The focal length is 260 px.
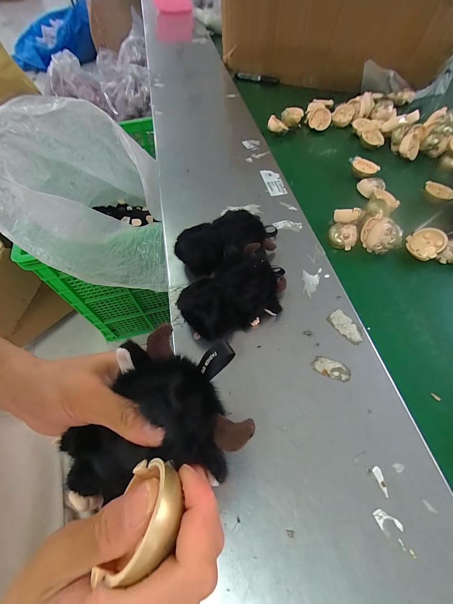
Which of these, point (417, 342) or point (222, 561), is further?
point (417, 342)

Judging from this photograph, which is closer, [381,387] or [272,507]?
[272,507]

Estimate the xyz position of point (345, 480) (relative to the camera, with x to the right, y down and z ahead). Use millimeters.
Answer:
(113, 169, 248)

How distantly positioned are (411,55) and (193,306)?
0.835 m

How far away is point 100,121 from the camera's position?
0.480 m

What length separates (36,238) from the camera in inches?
19.75

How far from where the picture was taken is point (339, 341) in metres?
0.321

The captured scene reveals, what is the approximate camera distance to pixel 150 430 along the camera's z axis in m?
0.155

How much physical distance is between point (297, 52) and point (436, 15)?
299 millimetres

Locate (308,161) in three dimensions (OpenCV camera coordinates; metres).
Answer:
(0.196, -0.337, 0.626)

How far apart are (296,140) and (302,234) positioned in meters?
0.363

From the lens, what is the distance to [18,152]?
1.428 ft

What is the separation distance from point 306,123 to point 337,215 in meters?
0.339

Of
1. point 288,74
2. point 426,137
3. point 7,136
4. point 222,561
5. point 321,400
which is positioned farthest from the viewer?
point 288,74

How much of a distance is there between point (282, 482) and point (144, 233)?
24.13 inches

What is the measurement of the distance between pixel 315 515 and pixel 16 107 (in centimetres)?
64.0

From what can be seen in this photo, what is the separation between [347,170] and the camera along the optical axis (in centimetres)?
56.9

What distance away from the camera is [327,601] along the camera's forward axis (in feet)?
0.676

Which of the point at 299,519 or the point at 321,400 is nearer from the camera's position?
the point at 299,519

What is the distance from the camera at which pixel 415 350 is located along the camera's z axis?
0.338m

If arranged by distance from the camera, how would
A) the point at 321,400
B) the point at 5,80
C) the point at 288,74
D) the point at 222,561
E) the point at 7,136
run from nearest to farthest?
the point at 222,561 < the point at 321,400 < the point at 7,136 < the point at 288,74 < the point at 5,80

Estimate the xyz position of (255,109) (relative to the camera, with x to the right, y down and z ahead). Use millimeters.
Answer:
(100, -656, 890)

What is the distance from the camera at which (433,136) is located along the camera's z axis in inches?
20.57
